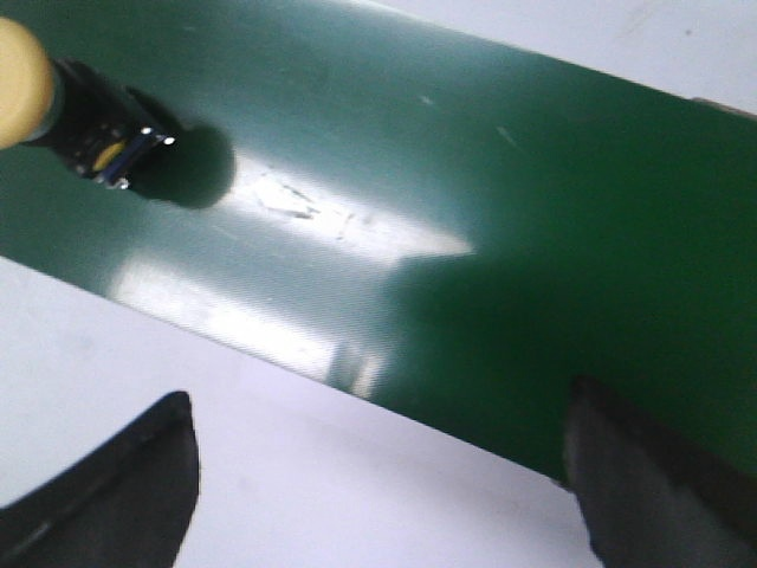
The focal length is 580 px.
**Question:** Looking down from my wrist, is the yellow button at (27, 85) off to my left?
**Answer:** yes

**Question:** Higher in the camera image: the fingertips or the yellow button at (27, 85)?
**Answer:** the yellow button at (27, 85)

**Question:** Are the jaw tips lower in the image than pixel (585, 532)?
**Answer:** no

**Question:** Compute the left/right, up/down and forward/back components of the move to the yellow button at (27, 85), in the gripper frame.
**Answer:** left: 9.8cm; up: 6.2cm; forward: 6.9cm

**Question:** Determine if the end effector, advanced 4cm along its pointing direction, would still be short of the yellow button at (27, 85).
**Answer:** yes

